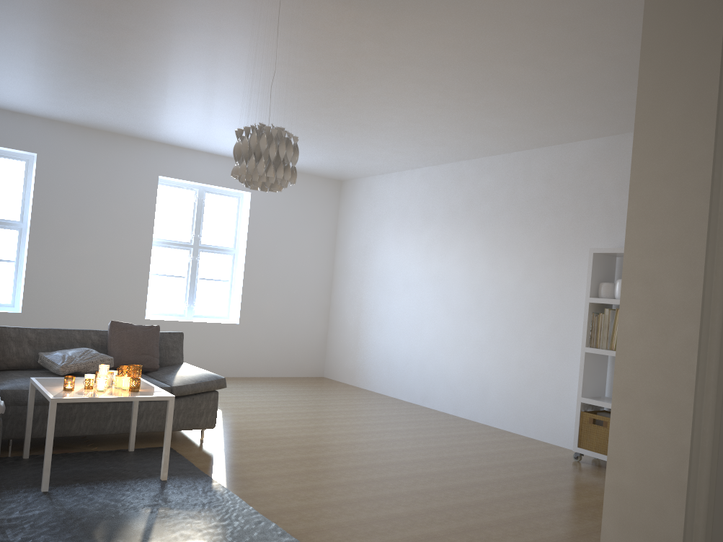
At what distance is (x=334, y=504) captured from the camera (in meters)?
3.61

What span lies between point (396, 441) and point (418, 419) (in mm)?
1100

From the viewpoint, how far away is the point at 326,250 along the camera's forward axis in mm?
8998

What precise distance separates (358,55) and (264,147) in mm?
1308

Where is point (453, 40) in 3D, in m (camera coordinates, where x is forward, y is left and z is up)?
(3.90, -0.56, 1.40)

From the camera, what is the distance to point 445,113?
17.7 feet

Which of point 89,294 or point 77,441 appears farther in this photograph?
point 89,294

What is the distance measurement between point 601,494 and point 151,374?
345 centimetres

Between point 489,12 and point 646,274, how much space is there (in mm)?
2779

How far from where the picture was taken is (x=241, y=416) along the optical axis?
583cm

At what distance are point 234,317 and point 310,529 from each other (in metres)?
5.41

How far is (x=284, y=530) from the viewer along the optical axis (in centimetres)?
316

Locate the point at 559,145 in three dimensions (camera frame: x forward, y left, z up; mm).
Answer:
(6074, -1871, 1184)

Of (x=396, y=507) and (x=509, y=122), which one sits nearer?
(x=396, y=507)

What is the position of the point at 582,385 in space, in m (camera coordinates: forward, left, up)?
(5.21, -1.80, -0.93)

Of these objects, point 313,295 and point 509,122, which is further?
point 313,295

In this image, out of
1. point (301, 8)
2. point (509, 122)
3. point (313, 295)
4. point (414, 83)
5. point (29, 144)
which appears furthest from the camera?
point (313, 295)

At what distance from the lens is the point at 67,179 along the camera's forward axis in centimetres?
705

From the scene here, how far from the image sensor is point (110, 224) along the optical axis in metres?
7.32

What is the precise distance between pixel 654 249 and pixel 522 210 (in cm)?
542

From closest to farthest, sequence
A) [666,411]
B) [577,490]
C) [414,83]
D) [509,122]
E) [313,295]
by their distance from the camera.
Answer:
1. [666,411]
2. [577,490]
3. [414,83]
4. [509,122]
5. [313,295]

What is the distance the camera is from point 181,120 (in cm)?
644

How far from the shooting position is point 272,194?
27.9 feet
